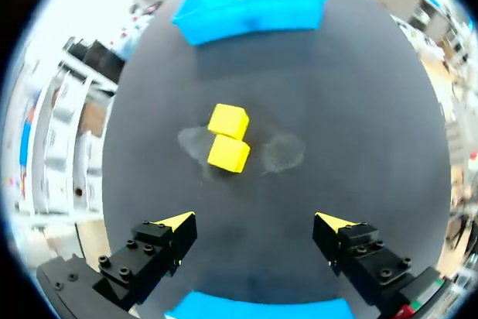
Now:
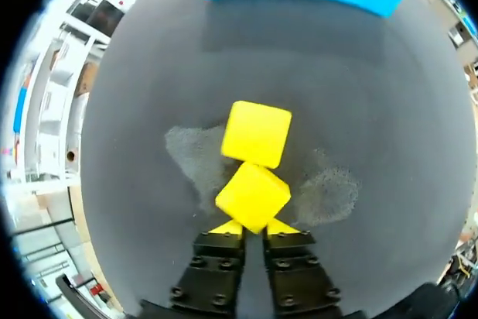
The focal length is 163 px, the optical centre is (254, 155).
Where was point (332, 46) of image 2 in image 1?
[273, 62]
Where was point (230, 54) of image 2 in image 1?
[211, 81]
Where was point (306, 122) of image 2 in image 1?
[260, 111]
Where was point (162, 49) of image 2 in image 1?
[167, 82]
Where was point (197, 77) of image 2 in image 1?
[194, 97]
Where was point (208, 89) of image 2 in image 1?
[201, 103]
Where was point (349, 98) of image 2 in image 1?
[286, 91]
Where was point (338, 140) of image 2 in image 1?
[281, 116]
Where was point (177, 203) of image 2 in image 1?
[187, 177]
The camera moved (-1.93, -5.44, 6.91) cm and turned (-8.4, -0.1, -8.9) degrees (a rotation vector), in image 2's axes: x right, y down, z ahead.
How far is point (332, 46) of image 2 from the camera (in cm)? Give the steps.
Same point in image 1: (273, 62)
Lens distortion: too large to triangulate
Depth by eye ~ 10.4 cm
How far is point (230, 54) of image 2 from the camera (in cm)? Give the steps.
Same point in image 1: (211, 81)
Lens distortion: too large to triangulate
Depth by eye ~ 11.6 cm
